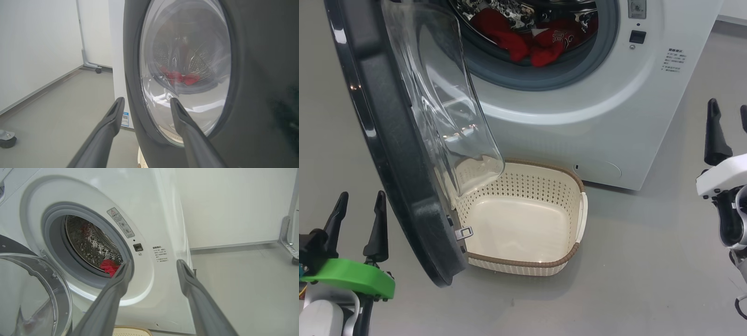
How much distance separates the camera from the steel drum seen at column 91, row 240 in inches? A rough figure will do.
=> Approximately 24 inches.
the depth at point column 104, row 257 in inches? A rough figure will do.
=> About 23 inches from the camera.
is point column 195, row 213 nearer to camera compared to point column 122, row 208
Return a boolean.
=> False
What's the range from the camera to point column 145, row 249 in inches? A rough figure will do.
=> Depth: 11 inches.
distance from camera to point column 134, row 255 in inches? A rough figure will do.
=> Maybe 12 inches.
